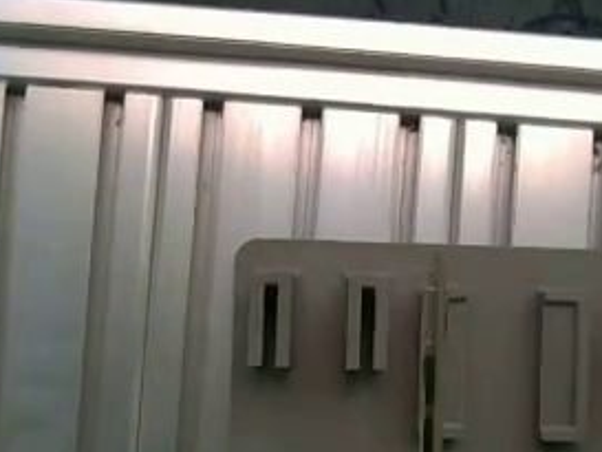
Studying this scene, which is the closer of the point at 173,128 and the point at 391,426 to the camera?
the point at 391,426

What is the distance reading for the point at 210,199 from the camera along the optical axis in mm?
361

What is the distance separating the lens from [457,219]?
0.35 metres

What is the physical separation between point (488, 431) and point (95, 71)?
21.2 centimetres

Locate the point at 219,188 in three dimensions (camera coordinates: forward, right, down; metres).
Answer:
(0.358, -0.032, -0.014)

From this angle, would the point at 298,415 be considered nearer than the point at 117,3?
Yes

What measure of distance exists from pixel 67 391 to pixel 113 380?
19 millimetres

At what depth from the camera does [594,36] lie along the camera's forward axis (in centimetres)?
119.9

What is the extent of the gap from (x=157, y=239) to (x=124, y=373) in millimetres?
55

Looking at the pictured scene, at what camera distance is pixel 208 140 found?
0.37 meters

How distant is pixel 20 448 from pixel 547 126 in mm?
248

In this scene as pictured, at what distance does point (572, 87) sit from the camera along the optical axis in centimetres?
36.2

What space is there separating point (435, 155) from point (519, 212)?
4.1cm

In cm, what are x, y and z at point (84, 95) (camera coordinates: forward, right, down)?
(36.5, -8.6, -5.1)

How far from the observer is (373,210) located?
35.4 centimetres

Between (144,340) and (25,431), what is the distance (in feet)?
0.19

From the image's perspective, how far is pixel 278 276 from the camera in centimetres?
32.2

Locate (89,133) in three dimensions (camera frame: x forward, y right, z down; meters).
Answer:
(0.363, -0.084, -0.036)

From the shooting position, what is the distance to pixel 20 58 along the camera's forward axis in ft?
1.20

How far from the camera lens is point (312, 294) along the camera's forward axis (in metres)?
0.34

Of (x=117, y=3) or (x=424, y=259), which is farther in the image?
(x=117, y=3)
